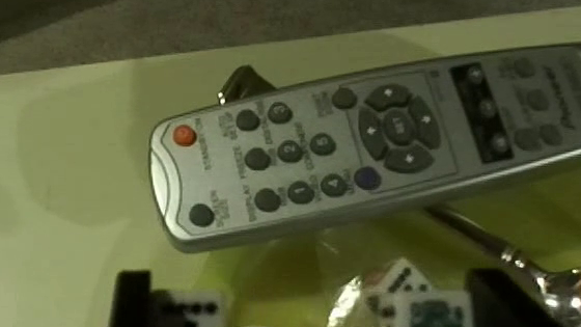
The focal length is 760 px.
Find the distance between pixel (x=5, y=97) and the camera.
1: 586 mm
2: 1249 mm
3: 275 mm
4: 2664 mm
3

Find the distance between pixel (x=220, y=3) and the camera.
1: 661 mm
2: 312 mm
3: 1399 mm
3

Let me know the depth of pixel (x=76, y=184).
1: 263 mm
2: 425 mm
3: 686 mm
1

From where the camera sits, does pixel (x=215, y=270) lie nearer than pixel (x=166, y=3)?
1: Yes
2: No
1

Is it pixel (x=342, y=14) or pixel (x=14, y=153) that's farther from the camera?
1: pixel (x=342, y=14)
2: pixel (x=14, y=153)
1

